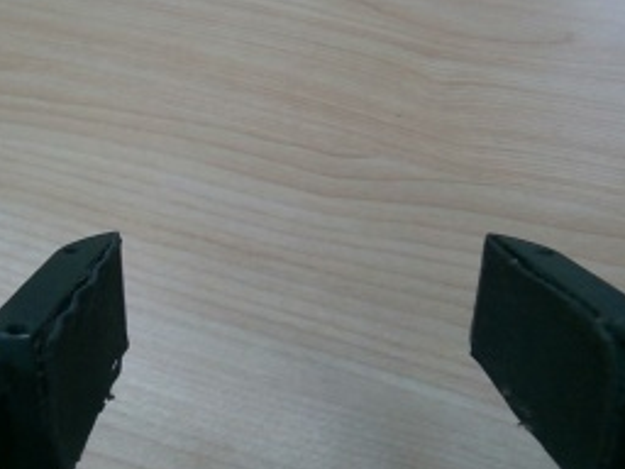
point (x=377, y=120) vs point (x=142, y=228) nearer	Point (x=142, y=228)
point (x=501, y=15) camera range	240 mm
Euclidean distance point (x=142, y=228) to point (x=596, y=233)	143 mm
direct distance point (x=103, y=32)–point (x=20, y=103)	53 mm
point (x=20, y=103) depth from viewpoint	201 mm
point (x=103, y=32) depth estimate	229 mm
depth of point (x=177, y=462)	129 mm
